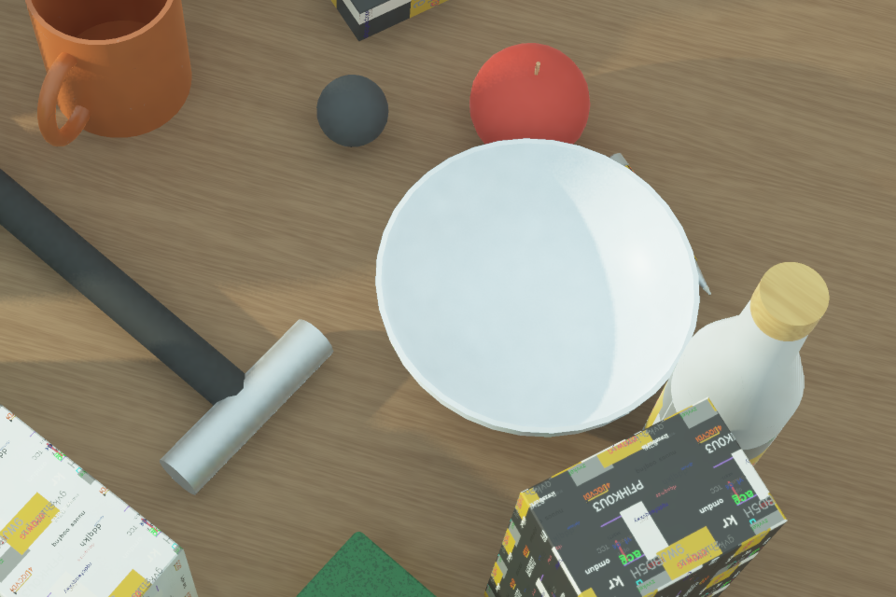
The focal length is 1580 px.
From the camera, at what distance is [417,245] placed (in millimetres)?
899

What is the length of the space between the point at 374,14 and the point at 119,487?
327mm

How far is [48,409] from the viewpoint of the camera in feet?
2.851

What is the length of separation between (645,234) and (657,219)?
0.014 meters

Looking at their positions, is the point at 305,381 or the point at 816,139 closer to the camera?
the point at 305,381

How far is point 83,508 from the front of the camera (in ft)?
2.448

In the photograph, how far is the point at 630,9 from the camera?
100.8 cm

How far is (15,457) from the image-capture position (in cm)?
75.4

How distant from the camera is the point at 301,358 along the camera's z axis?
0.865m

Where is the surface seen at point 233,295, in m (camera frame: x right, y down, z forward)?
(-0.123, -0.002, 0.905)

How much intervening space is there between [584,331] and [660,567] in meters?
0.256

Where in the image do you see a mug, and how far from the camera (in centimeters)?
(110, 71), 87.8 centimeters

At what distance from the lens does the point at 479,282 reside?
3.002 feet

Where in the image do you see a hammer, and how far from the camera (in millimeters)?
(172, 342), 864 millimeters

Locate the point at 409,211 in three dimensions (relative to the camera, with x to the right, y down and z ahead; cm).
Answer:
(-2.2, -4.9, 88.5)

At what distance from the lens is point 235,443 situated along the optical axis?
84.8cm

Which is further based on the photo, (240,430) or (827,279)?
(827,279)

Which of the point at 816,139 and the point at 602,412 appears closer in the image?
the point at 602,412

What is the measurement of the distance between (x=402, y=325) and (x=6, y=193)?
0.238 metres
